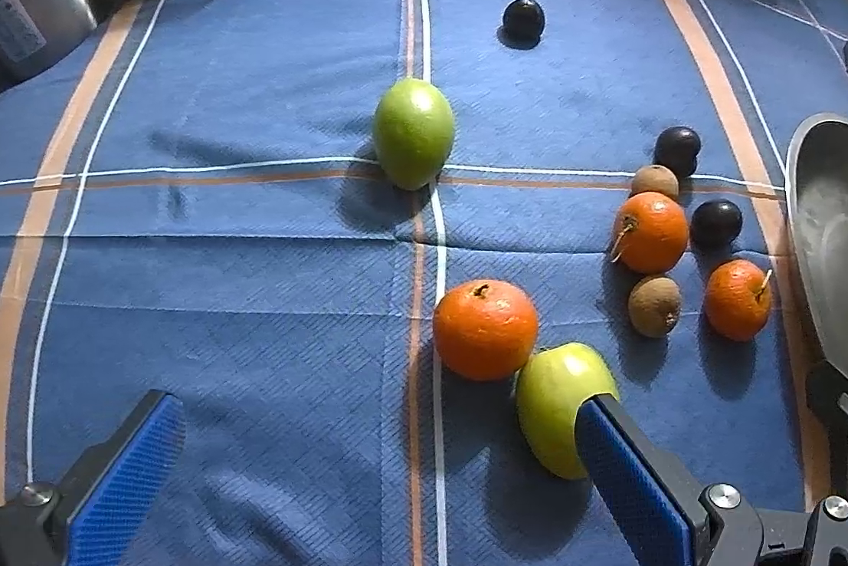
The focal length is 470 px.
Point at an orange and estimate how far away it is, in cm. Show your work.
Pixel: (484, 326)
Opposite edges: (433, 330), (537, 330)
Size in the image = 537 - 433 = 104 px
True size ~ 3.8 cm
Depth = focal length * true size / size in the image = 470 * 3.8 / 104 = 17.2 cm
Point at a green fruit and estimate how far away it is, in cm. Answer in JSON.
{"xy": [557, 381], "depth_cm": 15.0}
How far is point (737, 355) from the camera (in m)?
0.173
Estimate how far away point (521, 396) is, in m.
0.158
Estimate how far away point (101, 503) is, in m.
0.066
